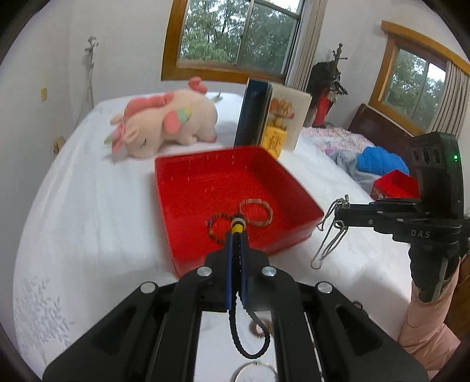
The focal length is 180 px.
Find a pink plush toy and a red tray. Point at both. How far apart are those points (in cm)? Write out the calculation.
Pink plush toy: pixel (167, 123), depth ≈ 37.2 cm
Red tray: pixel (188, 188), depth ≈ 37.0 cm
Difference in the image plane ≈ 15.9 cm
Depth difference = 37.2 − 37.0 = 0.2 cm
Distance = √(difference in the image plane² + depth difference²) = √(15.9² + 0.2²) = 15.9 cm
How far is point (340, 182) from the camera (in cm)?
50.1
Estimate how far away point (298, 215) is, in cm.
33.9
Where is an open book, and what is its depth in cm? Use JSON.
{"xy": [273, 117], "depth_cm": 48.3}
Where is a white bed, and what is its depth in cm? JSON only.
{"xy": [88, 212], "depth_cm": 27.1}
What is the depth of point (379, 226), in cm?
12.8
